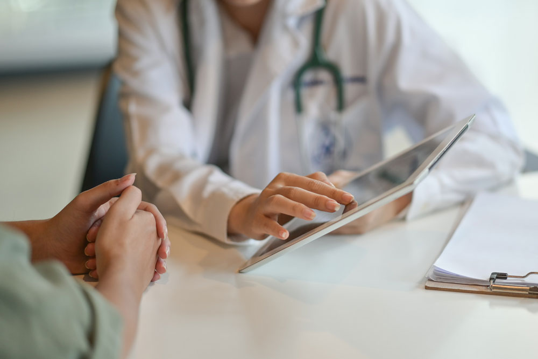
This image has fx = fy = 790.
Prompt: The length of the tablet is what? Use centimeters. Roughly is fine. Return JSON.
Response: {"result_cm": 26}

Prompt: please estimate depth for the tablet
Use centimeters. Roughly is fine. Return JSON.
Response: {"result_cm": 76}

